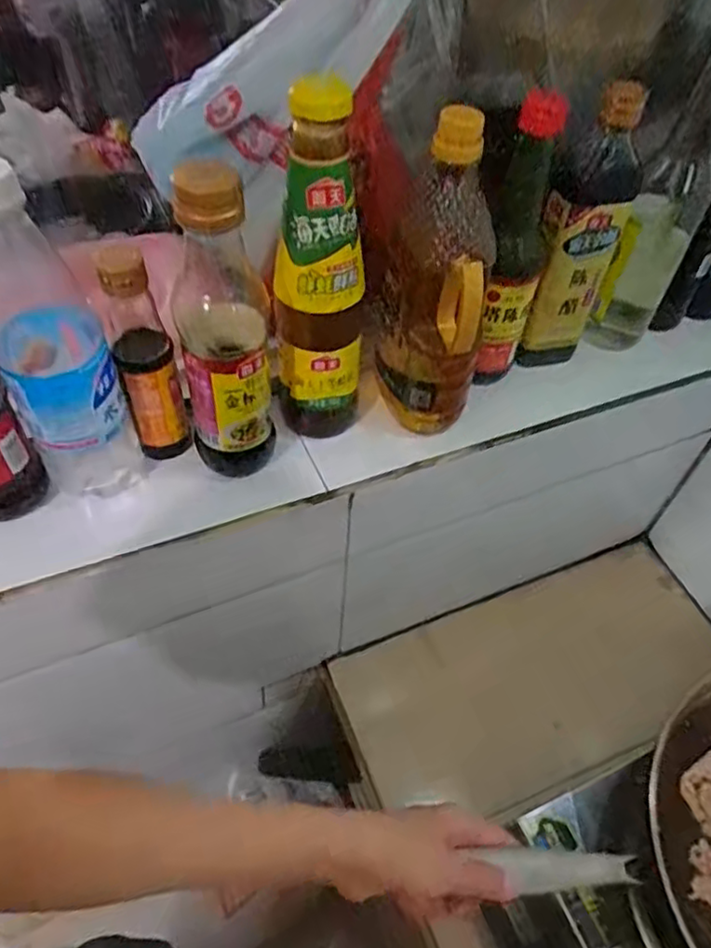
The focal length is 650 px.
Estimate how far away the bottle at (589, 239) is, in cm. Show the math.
Edges: (638, 80), (527, 366)
Physical size ~ 26.0 cm
Size in the image = sqrt((638 - 527)**2 + (366 - 80)**2) = 307 px
Distance = focal length * physical size / size in the image = 650 * 26.0 / 307 = 55.0 cm
